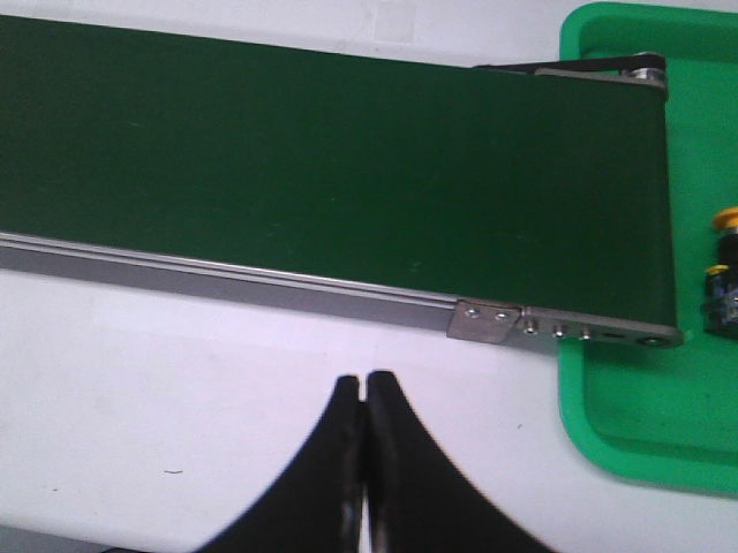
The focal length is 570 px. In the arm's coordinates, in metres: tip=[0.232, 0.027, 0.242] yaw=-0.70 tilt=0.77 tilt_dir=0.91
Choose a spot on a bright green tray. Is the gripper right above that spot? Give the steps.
Bright green tray: pixel (652, 415)
Going straight down, the gripper lands at: (399, 479)
Error right in the image ≈ 0.148 m
Error up in the image ≈ 0.032 m
Image right, in the arm's axes = (cos(yaw), sin(yaw)) = (cos(-0.70), sin(-0.70)) = (0.765, -0.644)
Image up, in the arm's axes = (-sin(yaw), cos(yaw)) = (0.644, 0.765)
Move = error right * image right + error up * image up = 0.148 * (0.765, -0.644) + 0.032 * (0.644, 0.765) = (0.134, -0.071) m
New position = tip + move = (0.232, 0.027) + (0.134, -0.071) = (0.366, -0.044) m
Length of the move = sqrt(0.134^2 + (-0.071)^2) = 0.152 m
Lined up (within 0.02 m)? 0.152 >= 0.02, so no
